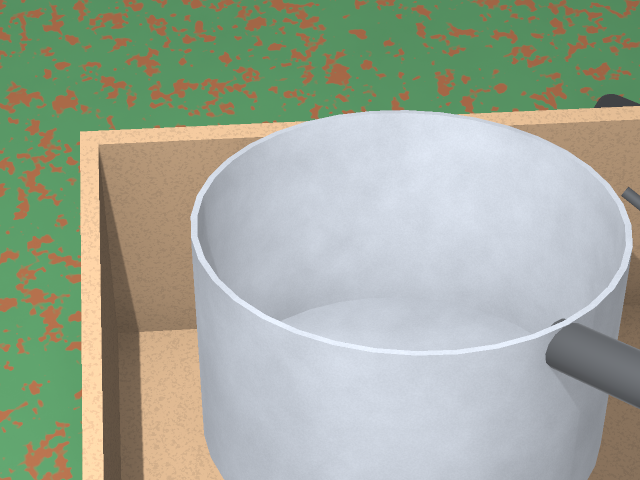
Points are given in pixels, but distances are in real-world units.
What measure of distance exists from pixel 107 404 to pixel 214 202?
0.363 ft

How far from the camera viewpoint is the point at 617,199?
2.764 ft

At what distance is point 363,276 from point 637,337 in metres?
0.194

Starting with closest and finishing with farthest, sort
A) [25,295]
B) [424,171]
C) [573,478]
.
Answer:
[573,478]
[424,171]
[25,295]

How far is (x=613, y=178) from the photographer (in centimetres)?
97.5

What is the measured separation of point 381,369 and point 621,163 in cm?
27.1

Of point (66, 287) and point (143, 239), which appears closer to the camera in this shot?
point (143, 239)

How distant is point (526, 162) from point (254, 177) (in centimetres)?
13.4

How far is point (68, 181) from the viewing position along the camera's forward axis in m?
1.120

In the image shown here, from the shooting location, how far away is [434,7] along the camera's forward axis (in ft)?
4.007

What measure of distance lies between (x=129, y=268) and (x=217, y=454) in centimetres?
18.2

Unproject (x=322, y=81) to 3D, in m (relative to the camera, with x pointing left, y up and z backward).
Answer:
(-0.002, 0.103, -1.177)

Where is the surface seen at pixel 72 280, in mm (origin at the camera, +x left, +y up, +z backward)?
(146, -24, -1075)

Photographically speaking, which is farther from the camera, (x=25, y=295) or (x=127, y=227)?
(x=25, y=295)

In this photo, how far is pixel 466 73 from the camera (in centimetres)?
118.5

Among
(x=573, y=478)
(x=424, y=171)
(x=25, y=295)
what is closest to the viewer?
(x=573, y=478)

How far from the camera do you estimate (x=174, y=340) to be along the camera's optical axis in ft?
3.435

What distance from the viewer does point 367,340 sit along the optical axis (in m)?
0.934

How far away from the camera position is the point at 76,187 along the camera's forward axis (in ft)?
3.667

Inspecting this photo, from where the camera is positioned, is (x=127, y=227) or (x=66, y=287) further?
(x=66, y=287)

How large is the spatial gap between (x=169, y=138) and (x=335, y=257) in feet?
0.350

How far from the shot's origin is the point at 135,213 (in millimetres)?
963

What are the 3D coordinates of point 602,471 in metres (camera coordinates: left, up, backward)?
(-0.156, -0.127, -1.002)
